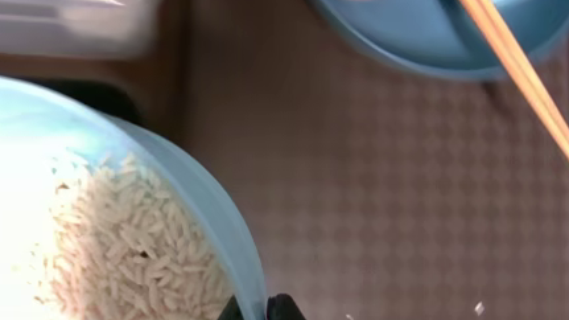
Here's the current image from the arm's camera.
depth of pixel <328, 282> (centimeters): 26.9
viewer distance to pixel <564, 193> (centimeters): 31.2
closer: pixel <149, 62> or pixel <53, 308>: pixel <53, 308>
